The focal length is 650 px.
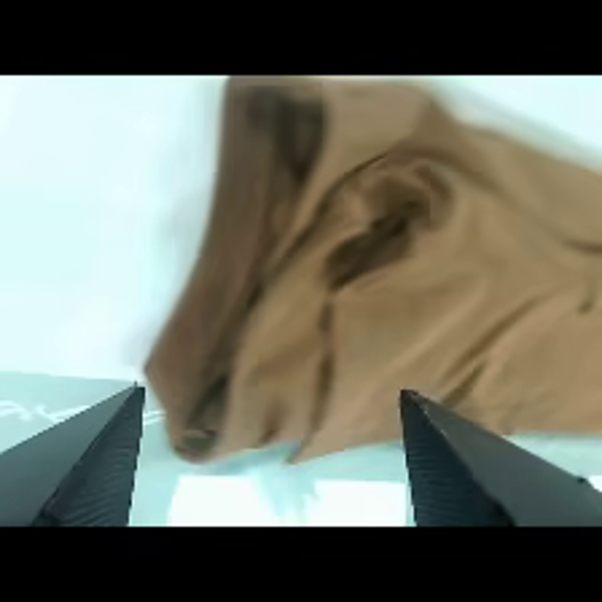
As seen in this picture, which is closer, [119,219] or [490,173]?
[119,219]

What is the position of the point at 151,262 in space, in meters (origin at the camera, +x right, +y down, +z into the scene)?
(-0.056, -0.022, 0.281)

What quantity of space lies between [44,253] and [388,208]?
0.547 ft

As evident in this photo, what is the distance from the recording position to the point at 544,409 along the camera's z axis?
0.443m

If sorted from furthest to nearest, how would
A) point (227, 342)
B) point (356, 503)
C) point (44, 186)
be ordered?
point (356, 503) > point (227, 342) > point (44, 186)

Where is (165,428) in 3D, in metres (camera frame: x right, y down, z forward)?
(-0.057, 0.058, 0.318)

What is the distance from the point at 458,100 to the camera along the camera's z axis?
321mm

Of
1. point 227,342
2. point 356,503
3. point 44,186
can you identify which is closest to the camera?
point 44,186

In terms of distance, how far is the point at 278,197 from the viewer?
296 millimetres

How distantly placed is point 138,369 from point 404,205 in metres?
0.156

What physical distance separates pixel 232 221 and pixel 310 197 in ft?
0.127

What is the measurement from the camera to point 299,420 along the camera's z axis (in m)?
0.344

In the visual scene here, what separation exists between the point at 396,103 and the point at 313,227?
0.228 feet

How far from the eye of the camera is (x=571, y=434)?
1.564 ft

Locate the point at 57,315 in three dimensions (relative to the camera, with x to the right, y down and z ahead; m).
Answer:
(-0.094, 0.002, 0.271)

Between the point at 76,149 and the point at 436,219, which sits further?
the point at 436,219

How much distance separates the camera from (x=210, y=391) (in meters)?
0.315

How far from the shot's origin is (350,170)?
30.8 centimetres

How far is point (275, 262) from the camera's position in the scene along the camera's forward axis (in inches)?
11.87

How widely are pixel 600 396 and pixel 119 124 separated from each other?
0.380 m

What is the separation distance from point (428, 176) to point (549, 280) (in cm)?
12.7

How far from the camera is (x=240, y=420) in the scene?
0.326 m

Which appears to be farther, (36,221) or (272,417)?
(272,417)
